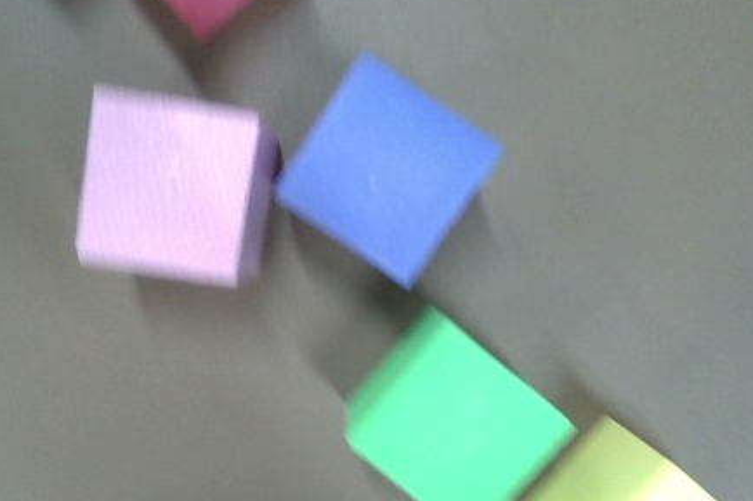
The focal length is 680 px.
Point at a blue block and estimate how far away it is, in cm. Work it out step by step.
Pixel: (389, 167)
Endpoints: (339, 240), (435, 99)
Apparent size = √((435 − 339)² + (240 − 99)²) = 171 px
Real size ≈ 6.0 cm
Distance = focal length × real size ÷ apparent size = 680 × 6.0 ÷ 171 = 23.9 cm
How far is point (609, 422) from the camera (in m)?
0.305
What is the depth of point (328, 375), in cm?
30.9
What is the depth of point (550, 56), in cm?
29.1
